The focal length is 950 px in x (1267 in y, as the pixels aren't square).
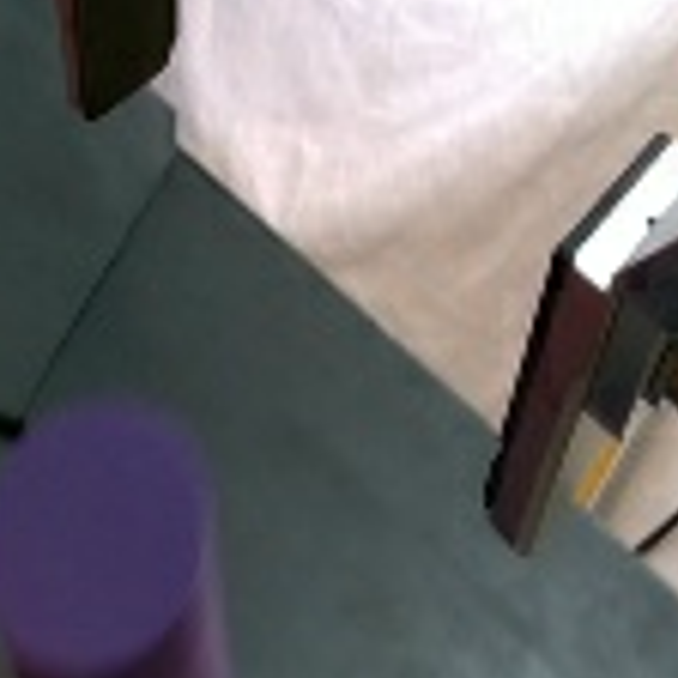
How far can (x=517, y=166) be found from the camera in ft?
2.063

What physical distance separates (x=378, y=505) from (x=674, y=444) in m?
0.207

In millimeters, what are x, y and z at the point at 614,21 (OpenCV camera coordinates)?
(171, -148, 627)

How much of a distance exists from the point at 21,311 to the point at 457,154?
302 millimetres

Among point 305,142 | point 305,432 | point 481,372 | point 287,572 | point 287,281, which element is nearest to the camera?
point 287,572

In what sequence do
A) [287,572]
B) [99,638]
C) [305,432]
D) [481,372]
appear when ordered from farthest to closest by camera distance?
[481,372], [305,432], [287,572], [99,638]

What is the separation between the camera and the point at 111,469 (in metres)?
0.130

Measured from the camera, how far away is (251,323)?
555mm

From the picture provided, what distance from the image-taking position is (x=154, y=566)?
122mm

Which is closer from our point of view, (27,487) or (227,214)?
(27,487)

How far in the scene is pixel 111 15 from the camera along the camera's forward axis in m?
0.152

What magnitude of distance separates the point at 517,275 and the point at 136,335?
0.247 m

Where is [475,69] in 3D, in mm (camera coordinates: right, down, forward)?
(90, -136, 667)

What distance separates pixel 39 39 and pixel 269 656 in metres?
0.302

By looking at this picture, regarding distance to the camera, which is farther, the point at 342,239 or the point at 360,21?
the point at 360,21

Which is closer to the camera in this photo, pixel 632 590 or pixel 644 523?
pixel 632 590

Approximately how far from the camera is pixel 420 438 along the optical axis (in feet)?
1.684

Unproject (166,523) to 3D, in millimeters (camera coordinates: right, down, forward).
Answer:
(-23, 19, 126)

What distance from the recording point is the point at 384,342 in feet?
1.827

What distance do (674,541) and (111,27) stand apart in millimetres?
493

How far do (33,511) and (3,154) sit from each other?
413 mm

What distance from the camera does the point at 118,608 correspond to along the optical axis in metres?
0.119

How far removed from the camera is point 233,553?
451 millimetres
